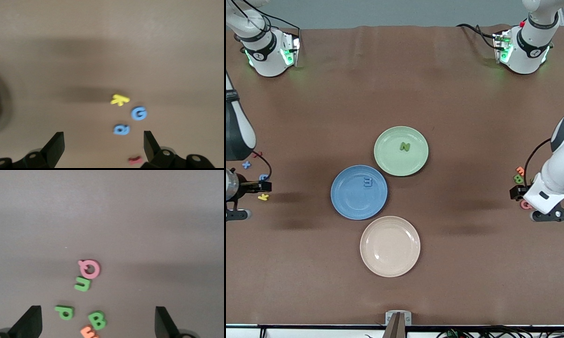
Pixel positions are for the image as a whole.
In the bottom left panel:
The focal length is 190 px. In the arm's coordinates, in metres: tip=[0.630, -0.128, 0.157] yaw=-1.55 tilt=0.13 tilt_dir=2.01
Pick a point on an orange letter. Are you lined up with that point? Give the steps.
Orange letter: at (90, 335)
Spot straight below the gripper: (115, 267)
Gap right in the image ≈ -0.048 m
Gap up in the image ≈ -0.126 m
Image right, in the arm's axes = (cos(yaw), sin(yaw)) = (cos(-1.55), sin(-1.55)) = (0.021, -1.000)
Image up, in the arm's axes = (-sin(yaw), cos(yaw)) = (1.000, 0.021)
Move = gap right · image right + gap up · image up = -0.048 · (0.021, -1.000) + (-0.126) · (1.000, 0.021) = (-0.127, 0.045) m
Target = tip + move = (0.630, -0.128) + (-0.127, 0.045) = (0.503, -0.083) m
Length of the move = √((-0.127)² + 0.045²) = 0.135 m
Lined up (within 0.02 m)? 0.135 ≥ 0.02, so no
